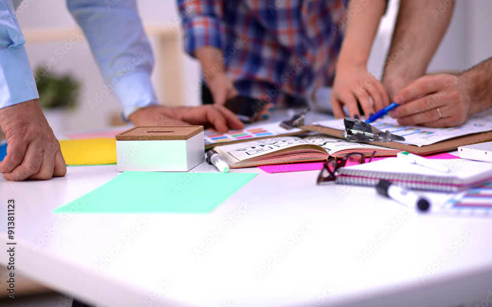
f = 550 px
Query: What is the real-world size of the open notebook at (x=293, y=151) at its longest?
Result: 27.0 centimeters
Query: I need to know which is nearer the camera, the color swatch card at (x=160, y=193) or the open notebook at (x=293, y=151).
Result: the color swatch card
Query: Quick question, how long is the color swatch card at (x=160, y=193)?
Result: 26.8 centimeters
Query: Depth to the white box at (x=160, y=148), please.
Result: 82.1 centimeters
